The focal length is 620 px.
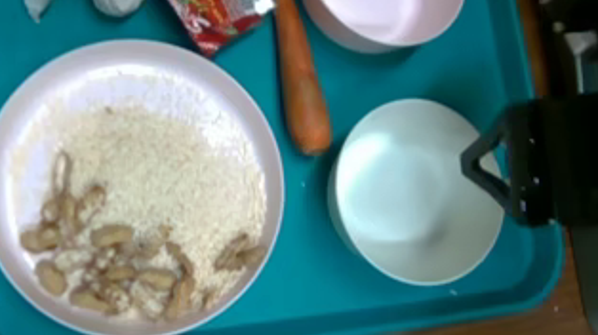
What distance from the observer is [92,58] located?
1.241ft

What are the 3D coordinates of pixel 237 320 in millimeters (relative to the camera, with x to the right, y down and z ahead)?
(-40, 98, 395)

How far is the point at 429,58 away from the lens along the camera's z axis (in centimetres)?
48.0

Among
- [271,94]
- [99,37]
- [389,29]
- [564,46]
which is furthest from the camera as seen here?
[564,46]

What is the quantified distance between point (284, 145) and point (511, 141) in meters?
0.152

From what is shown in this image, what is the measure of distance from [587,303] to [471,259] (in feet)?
0.444

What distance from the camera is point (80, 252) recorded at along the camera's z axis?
0.362m

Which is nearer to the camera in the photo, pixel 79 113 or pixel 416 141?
pixel 79 113

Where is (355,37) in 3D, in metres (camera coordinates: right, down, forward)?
(0.036, -0.086, 0.415)

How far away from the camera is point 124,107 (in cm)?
39.2

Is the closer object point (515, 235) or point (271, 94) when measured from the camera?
point (271, 94)

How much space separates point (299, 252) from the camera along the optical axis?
417 millimetres

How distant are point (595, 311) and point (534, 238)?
6.8 cm

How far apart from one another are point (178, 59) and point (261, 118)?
0.218ft

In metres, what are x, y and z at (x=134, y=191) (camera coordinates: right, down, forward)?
(-0.102, 0.015, 0.376)

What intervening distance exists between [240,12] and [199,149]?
0.098 m

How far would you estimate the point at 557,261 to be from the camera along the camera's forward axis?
462 millimetres

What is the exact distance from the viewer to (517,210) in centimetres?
34.1

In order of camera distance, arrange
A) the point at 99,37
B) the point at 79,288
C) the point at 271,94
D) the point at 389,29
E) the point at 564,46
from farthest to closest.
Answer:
1. the point at 564,46
2. the point at 389,29
3. the point at 271,94
4. the point at 99,37
5. the point at 79,288

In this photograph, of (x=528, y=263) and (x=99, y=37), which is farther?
(x=528, y=263)

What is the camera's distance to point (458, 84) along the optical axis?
48.3cm

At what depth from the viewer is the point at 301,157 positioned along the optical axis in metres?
0.430

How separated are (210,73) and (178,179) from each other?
7.3cm
